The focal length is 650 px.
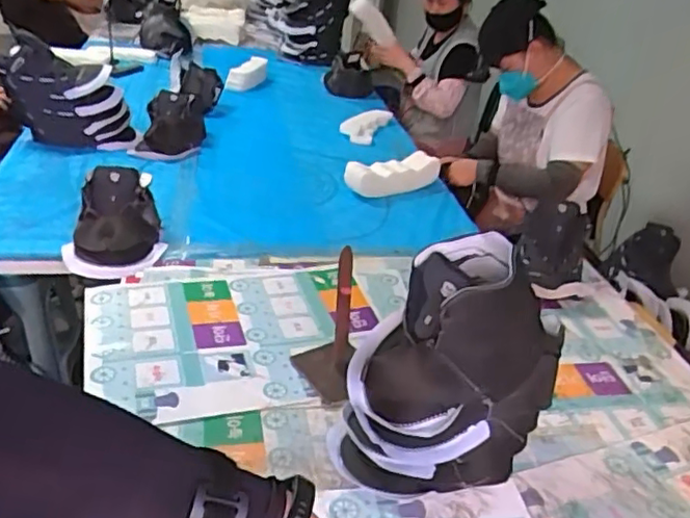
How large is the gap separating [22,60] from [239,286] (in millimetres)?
899

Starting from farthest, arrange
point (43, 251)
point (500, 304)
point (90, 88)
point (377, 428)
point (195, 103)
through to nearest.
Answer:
point (195, 103)
point (90, 88)
point (43, 251)
point (377, 428)
point (500, 304)

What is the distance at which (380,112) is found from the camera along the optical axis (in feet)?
7.87

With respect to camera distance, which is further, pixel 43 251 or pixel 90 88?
pixel 90 88

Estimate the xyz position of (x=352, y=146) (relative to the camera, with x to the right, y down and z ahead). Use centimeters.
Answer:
(2.6, -37.6, 217.7)

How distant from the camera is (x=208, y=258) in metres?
1.37

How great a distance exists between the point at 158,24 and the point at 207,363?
1837 millimetres

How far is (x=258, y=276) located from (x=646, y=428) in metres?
0.76

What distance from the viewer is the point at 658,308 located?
5.227 feet

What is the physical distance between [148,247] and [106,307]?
0.628 ft

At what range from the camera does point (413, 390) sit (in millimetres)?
823

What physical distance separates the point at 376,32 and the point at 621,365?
2.00 meters

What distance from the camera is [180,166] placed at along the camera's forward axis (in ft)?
5.81

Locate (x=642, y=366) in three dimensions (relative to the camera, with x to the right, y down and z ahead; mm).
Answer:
(565, 204, 1239)

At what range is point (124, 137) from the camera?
1885 mm

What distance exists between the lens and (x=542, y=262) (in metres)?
1.42

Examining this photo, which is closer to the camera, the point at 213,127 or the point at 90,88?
the point at 90,88

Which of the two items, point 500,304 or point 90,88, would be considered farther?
point 90,88

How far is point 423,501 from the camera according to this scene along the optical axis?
2.873 feet

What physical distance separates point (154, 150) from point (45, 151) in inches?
11.31

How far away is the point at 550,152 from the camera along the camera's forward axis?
7.203 ft

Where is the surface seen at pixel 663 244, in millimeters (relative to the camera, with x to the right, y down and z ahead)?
(924, -41, 1892)

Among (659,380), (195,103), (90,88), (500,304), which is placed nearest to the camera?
(500,304)
